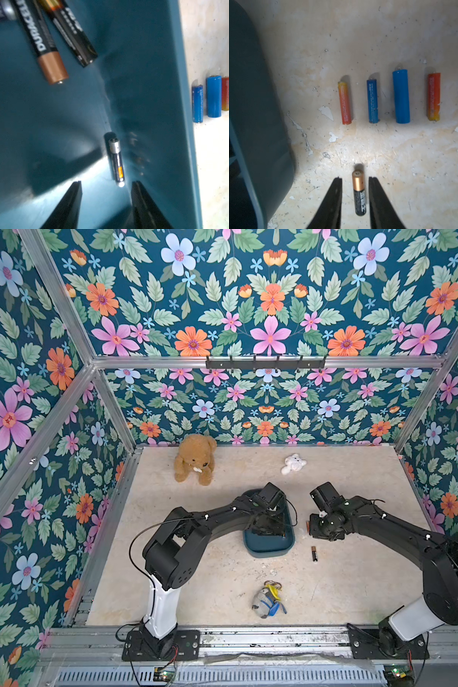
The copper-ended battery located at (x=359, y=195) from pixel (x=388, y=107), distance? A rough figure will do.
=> about 10 cm
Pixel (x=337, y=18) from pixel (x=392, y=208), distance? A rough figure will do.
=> about 15 cm
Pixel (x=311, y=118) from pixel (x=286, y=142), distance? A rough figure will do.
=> about 4 cm
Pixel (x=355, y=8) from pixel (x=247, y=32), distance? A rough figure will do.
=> about 11 cm
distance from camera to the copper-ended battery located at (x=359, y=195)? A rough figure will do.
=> about 15 cm
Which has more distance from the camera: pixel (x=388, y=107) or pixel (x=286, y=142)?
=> pixel (x=286, y=142)
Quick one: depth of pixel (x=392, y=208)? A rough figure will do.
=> about 6 cm
